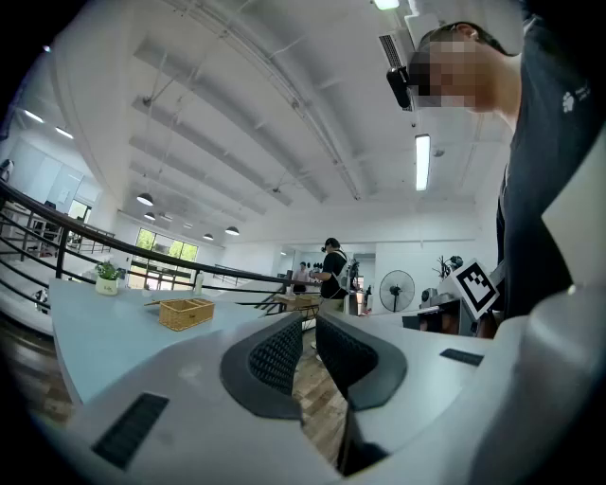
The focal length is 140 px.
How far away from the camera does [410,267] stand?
8.968 feet

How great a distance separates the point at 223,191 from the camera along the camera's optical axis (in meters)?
4.434

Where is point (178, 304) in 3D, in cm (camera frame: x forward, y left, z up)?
(52.7, 61.2, -30.6)

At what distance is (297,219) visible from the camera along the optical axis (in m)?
4.932

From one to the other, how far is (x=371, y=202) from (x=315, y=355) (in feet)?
12.235

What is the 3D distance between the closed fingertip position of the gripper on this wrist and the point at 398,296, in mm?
3036

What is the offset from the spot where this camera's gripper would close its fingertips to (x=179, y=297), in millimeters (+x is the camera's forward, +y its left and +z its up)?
(675, 897, -348)

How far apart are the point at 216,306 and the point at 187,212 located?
21.134 feet

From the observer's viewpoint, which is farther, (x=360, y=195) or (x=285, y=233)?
(x=285, y=233)

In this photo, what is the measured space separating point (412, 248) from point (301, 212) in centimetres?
351.4

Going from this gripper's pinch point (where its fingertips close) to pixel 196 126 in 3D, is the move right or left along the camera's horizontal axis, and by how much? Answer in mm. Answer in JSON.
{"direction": "left", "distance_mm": 2427}

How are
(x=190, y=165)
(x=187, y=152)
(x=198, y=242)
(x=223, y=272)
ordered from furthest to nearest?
1. (x=198, y=242)
2. (x=190, y=165)
3. (x=187, y=152)
4. (x=223, y=272)

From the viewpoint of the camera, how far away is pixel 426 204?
9.265 feet

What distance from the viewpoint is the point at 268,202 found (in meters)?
5.117

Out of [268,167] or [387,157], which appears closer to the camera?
[387,157]

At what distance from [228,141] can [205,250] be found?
190.54 inches

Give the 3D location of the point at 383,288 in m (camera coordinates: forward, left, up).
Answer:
(2.593, -1.569, -0.945)

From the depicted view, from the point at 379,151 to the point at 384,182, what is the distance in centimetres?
95.7

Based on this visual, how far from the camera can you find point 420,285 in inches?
97.77

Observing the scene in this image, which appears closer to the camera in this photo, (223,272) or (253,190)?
(223,272)

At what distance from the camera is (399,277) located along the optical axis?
2.469 metres

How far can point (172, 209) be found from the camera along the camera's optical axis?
456.2cm

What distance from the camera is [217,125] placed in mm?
2258

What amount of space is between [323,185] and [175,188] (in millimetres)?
5157

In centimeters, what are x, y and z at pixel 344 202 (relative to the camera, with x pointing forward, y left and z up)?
(412.9, -115.6, 116.6)

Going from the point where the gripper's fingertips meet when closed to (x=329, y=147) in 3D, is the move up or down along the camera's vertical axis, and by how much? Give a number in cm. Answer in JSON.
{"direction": "up", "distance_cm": 173.4}

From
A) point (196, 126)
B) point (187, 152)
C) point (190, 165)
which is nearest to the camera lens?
point (196, 126)
